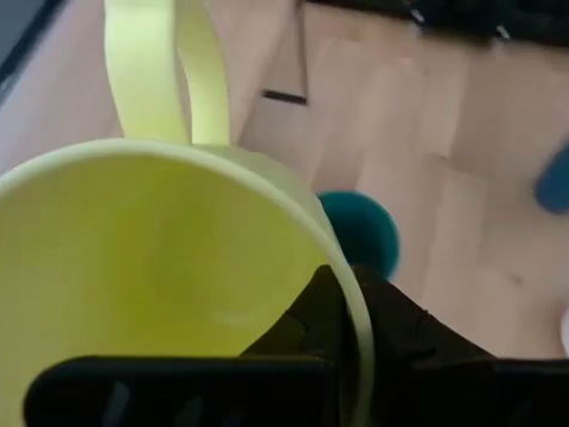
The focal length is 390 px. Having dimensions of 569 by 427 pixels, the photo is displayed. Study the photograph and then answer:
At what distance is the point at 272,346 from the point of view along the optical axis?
6.3 cm

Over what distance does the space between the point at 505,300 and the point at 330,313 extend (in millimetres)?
362

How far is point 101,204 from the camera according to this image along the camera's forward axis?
0.113 m

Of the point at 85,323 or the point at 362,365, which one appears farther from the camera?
the point at 85,323

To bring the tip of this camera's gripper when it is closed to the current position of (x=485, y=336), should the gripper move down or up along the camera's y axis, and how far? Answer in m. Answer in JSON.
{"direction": "down", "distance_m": 0.097}

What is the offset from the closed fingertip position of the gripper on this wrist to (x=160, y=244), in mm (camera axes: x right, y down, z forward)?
(-63, -9, 36)

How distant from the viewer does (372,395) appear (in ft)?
0.242

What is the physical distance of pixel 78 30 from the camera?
0.528 meters

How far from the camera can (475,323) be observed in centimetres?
35.7

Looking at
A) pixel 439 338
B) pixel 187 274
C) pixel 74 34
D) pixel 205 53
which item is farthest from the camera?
pixel 74 34

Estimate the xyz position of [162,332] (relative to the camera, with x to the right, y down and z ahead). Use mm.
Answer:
(-44, 43, 142)

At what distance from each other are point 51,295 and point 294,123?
1.243ft

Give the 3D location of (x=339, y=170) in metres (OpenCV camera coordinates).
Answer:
(0.063, -0.049, 0.432)

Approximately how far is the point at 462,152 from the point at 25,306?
1.417 feet

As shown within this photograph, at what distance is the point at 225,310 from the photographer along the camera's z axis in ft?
0.501

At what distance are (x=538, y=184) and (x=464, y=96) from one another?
0.140 metres

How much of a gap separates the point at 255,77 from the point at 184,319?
1.325 feet

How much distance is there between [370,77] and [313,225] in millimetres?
450

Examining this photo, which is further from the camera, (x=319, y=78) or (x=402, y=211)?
(x=319, y=78)

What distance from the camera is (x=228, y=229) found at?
14.7 centimetres

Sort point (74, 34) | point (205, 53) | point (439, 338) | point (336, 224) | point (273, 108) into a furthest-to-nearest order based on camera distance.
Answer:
point (74, 34), point (273, 108), point (336, 224), point (205, 53), point (439, 338)

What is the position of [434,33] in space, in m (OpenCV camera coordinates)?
(0.199, -0.238, 0.496)

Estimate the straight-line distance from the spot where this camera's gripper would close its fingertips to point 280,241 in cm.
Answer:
4.3

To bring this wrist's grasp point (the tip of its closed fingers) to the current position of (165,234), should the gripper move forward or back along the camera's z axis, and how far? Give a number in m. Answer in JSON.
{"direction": "forward", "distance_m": 0.036}

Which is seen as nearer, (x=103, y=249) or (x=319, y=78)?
(x=103, y=249)

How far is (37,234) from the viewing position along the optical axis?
0.100 meters

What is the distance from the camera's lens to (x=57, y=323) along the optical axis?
0.115 m
